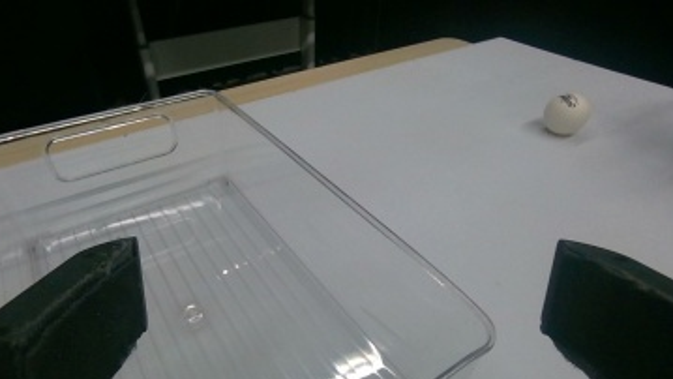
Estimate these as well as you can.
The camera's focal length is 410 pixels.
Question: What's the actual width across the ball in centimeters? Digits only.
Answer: 3.7

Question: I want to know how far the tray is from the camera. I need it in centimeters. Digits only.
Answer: 22.6

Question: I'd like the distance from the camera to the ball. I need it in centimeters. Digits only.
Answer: 39.0

